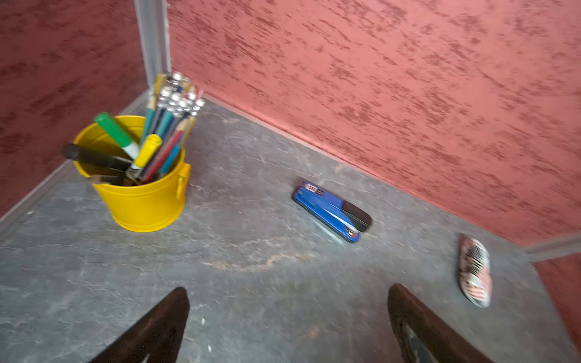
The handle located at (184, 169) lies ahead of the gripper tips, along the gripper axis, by 0.159 metres.
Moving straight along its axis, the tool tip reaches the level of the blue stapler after 0.247 metres.
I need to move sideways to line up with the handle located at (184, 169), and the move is 0.122 metres to the left.
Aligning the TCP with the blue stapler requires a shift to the right.
